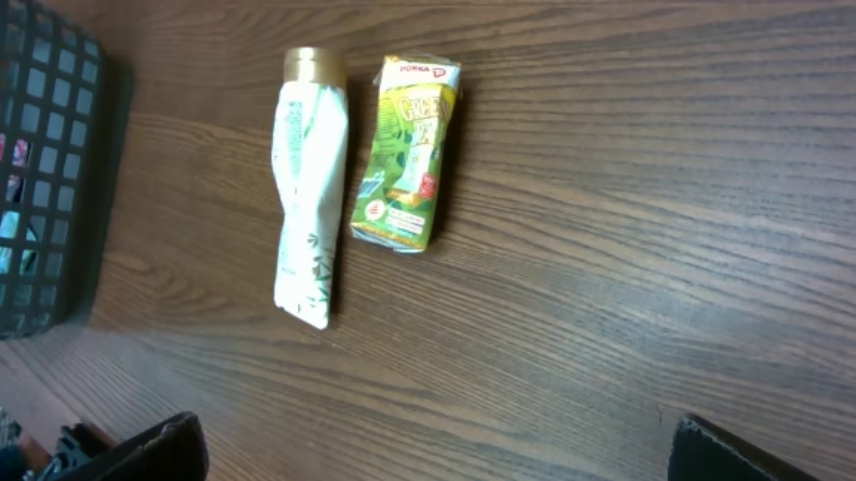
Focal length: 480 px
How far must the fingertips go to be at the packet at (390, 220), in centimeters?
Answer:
24.2 cm from the fingertips.
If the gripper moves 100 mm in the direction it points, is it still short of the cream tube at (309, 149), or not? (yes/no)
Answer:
Yes.
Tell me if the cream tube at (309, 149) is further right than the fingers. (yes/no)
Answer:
No.
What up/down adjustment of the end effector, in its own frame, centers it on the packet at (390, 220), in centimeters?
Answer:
It's 3.7 cm down in the gripper's frame.
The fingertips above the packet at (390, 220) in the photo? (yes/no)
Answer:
No.
